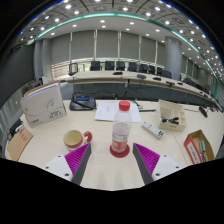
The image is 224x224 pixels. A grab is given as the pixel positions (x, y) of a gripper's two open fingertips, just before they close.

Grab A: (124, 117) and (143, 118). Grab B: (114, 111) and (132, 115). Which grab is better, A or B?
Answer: B

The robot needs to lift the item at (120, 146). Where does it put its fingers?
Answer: [[114, 112], [132, 115]]

